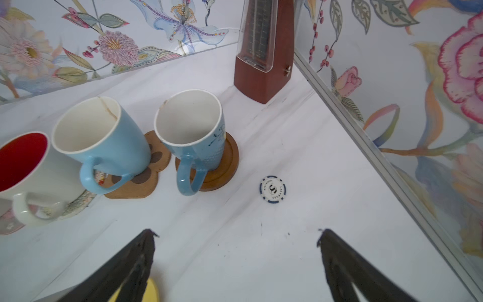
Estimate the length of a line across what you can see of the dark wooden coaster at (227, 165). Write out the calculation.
True span ≈ 8.4 cm
Edge pixels: (213, 190), (235, 142)
Span in pixels = √((235 - 213)² + (190 - 142)²) = 53 px
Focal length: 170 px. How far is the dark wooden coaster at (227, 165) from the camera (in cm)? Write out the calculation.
Distance from the camera = focal length × true span / span in pixels = 170 × 8.4 / 53 = 26.9 cm
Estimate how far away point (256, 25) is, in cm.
27.2
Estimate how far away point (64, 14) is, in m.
0.365
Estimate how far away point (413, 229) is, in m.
0.223
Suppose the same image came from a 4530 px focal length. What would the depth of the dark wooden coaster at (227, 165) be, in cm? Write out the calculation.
Distance from the camera = focal length × true span / span in pixels = 4530 × 8.4 / 53 = 718.0 cm
